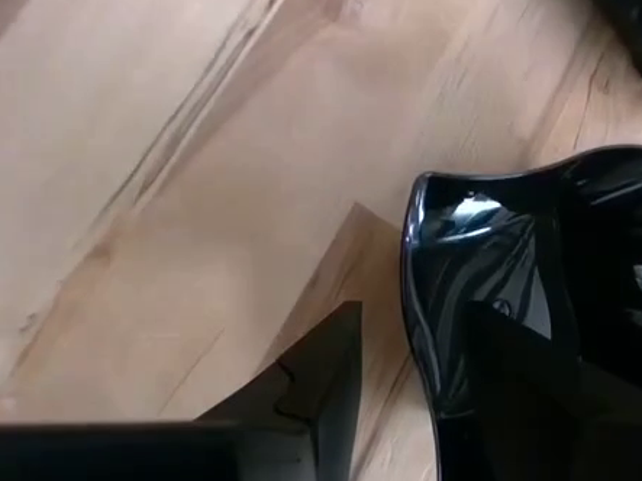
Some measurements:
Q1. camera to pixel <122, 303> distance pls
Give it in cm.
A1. Around 11.9 centimeters.

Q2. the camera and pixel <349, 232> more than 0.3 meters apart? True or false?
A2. False.

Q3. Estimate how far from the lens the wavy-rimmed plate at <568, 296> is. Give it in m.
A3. Around 0.123 meters.

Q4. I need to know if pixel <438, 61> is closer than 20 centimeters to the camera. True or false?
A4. True.

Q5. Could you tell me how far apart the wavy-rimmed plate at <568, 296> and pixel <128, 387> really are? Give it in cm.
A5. Around 11.7 centimeters.

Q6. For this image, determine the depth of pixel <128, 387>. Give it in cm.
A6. Around 12.0 centimeters.

